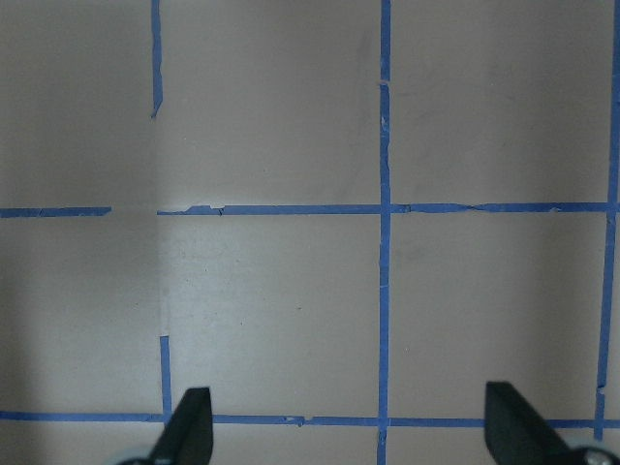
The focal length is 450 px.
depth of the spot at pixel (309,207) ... 49.1 centimetres
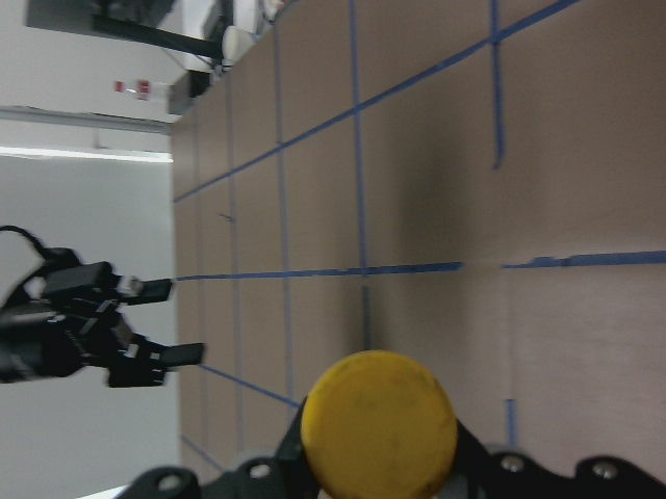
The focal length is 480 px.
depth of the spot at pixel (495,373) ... 52.3 centimetres
